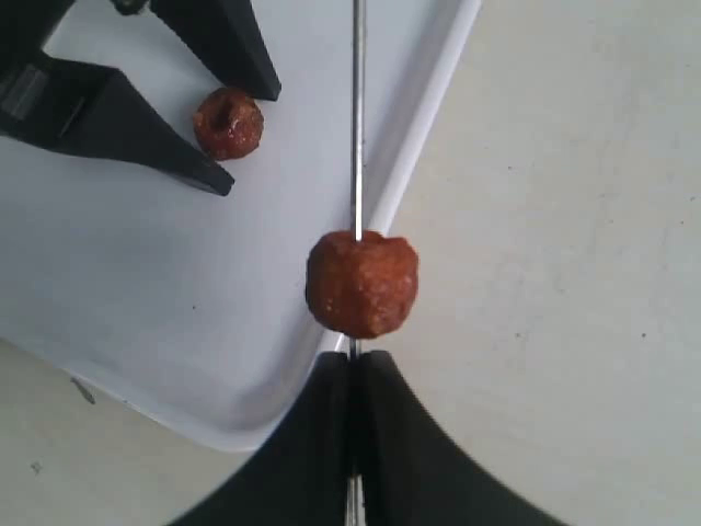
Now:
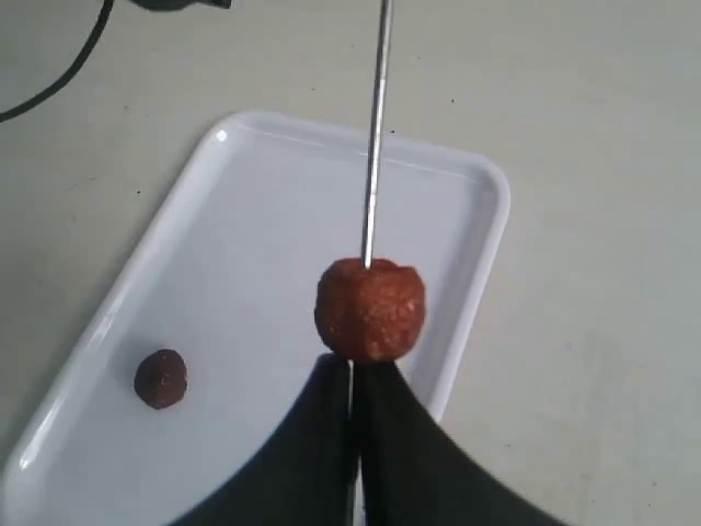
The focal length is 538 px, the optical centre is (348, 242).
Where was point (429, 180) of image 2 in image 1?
out of view
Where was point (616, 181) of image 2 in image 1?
out of view
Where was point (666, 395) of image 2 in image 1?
out of view
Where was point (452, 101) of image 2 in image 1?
out of view
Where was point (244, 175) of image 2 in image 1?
out of view
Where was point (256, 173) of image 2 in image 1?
out of view
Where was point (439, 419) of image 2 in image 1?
[425, 138]
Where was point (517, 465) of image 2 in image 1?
[519, 187]
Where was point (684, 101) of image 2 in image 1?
out of view
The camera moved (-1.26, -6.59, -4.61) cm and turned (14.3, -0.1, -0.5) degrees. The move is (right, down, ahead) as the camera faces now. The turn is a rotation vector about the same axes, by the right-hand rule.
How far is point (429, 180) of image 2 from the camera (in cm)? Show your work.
Same point in image 1: out of view, so can't triangulate
Estimated depth ≈ 29.9 cm
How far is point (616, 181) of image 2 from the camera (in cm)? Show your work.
Same point in image 1: out of view, so can't triangulate
Estimated depth ≈ 27.7 cm
